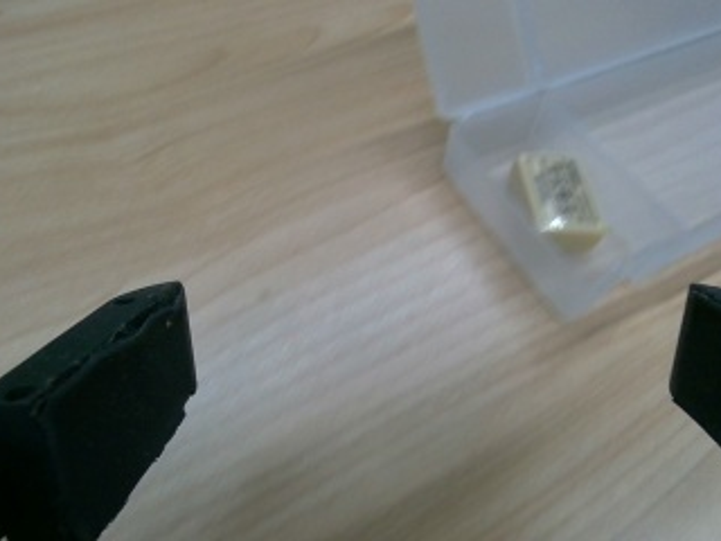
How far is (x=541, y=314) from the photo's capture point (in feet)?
0.480

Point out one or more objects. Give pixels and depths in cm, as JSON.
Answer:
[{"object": "small yellowish block", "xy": [559, 201], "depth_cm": 16.8}]

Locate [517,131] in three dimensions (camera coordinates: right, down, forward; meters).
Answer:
(0.057, -0.051, 0.176)

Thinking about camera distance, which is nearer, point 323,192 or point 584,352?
point 584,352

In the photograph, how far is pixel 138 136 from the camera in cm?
17.7

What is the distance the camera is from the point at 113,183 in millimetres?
165

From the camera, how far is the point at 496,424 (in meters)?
0.128

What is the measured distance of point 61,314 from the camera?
0.457ft

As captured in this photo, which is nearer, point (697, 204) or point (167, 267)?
point (167, 267)

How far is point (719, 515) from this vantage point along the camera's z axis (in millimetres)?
119

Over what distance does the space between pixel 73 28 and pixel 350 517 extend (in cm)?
21.8

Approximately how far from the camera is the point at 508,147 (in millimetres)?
179

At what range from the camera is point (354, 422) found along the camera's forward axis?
0.127m

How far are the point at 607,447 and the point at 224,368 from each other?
0.104 metres

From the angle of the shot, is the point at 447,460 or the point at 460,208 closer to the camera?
the point at 447,460

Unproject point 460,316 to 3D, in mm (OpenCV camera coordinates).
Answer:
(30, 14, 145)

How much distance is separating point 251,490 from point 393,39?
18.8 cm

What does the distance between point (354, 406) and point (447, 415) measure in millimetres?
25
